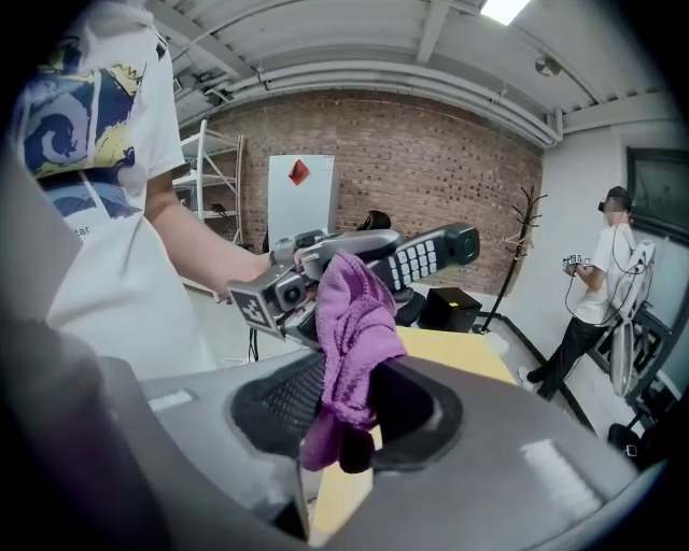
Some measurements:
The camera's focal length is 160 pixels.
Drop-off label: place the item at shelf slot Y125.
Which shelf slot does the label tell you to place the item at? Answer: The label says to place it at shelf slot Y125.
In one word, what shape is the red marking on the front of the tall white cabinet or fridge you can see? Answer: Diamond
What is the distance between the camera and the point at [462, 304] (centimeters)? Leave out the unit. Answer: 129.3
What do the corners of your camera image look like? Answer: The corners are dark, with black vignetting around the rounded wide-angle view.
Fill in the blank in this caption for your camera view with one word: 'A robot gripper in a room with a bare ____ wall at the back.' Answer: Brick
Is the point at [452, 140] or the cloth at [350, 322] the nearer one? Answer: cloth at [350, 322]
